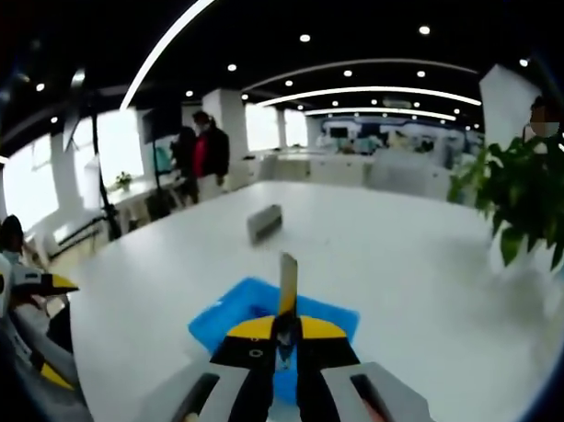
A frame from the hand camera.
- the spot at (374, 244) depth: 0.431 m.
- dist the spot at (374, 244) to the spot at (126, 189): 3.249 m.
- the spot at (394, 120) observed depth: 4.317 m.
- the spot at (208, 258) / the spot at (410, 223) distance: 0.587 m.
